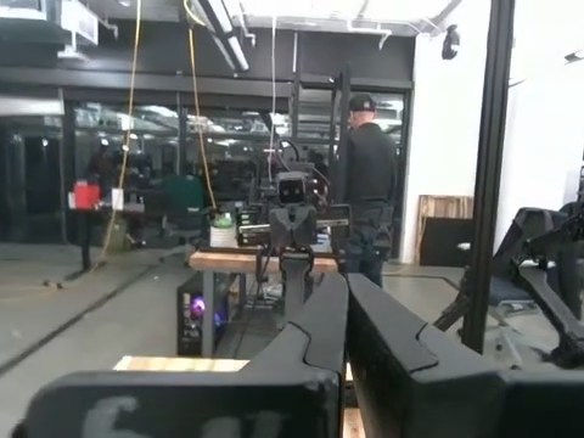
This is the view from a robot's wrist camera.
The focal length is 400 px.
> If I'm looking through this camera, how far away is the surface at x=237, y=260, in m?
1.89 m
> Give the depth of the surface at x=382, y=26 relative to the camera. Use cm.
375 cm
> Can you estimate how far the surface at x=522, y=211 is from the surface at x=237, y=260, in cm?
197 cm
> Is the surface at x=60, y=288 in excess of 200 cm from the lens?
yes
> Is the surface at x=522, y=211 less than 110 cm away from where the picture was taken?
no
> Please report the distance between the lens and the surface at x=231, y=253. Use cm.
200 cm
